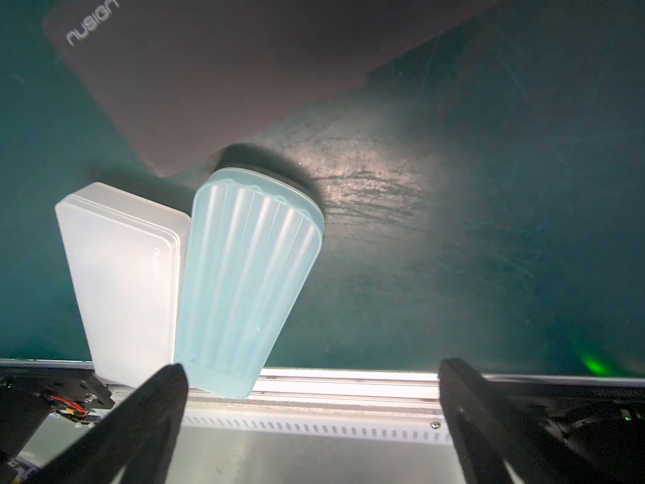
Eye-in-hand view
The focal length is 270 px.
Next: pixel (245, 167) or pixel (546, 330), which is closer to the camera? Answer in a sentence.
Answer: It looks like pixel (245, 167) is nearer.
Next: pixel (200, 332) or pixel (508, 131), which is closer to the camera? Answer in a sentence.
Answer: It looks like pixel (508, 131) is nearer.
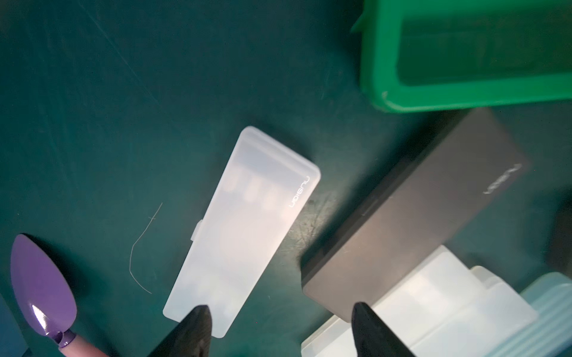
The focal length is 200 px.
Next: pixel (413, 230) or pixel (379, 330), which is closer to the camera? Answer in a sentence.
Answer: It looks like pixel (379, 330) is nearer.
Next: pixel (183, 95) or pixel (259, 346), which is closer to the camera? Answer in a sentence.
Answer: It looks like pixel (183, 95) is nearer.
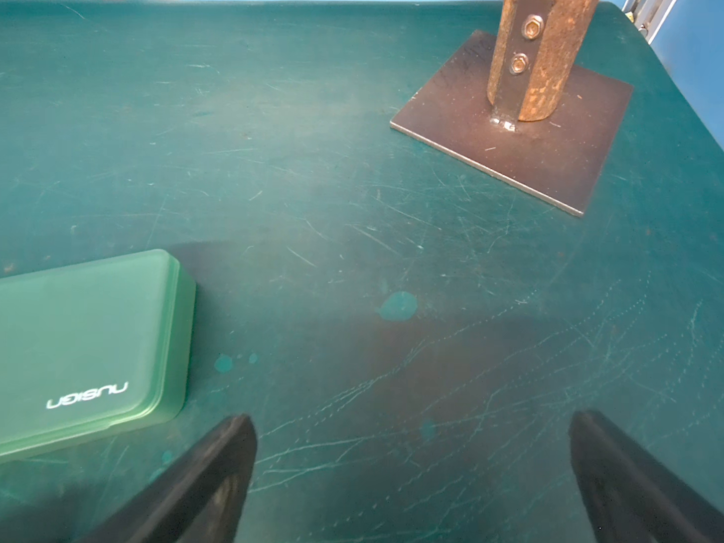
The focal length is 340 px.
Next: pixel (240, 359) or pixel (657, 144), which is closer to the camera? Answer in a sentence.
Answer: It looks like pixel (240, 359) is nearer.
Next: pixel (136, 2) or pixel (84, 366), which is closer to the camera? Answer in a sentence.
Answer: It looks like pixel (84, 366) is nearer.
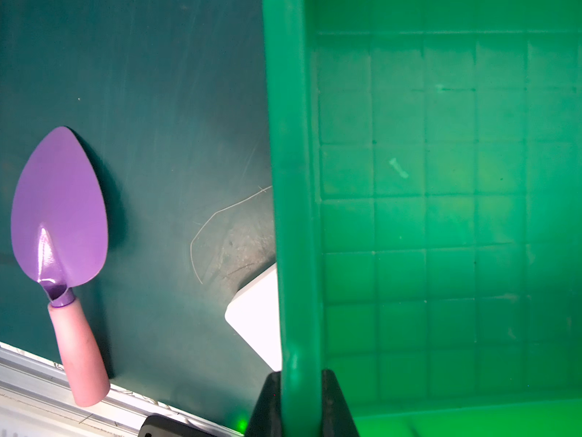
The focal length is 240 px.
Next: pixel (502, 242) or pixel (116, 318), which is closer to the camera? Answer in a sentence.
Answer: It looks like pixel (502, 242) is nearer.
Next: pixel (141, 134) or pixel (401, 28), which is closer to the camera? Answer in a sentence.
Answer: It looks like pixel (401, 28) is nearer.
